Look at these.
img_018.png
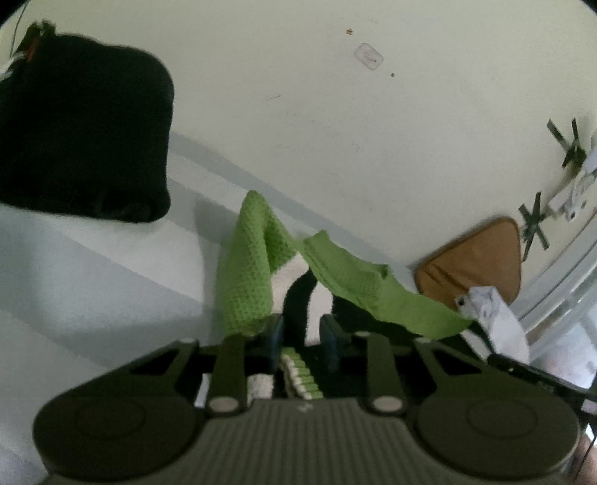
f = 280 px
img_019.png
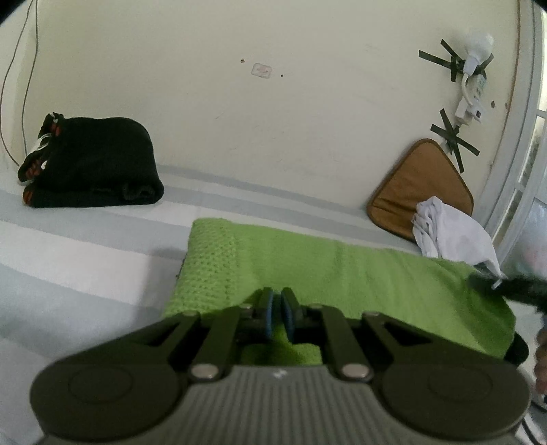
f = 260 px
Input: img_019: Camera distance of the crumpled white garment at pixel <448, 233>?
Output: The camera is 16.2 in from the crumpled white garment at pixel <448, 233>.
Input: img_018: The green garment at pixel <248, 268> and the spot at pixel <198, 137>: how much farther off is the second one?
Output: It's 6.1 in deeper.
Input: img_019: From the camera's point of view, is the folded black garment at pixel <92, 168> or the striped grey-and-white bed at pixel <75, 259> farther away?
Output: It's the folded black garment.
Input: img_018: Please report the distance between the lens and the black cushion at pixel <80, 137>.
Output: 4.8 in from the camera.
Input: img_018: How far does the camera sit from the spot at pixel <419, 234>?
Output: Close to 18.0 in.
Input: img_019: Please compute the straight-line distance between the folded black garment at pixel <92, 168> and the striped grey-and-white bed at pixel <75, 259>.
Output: Estimated: 5.1 in.
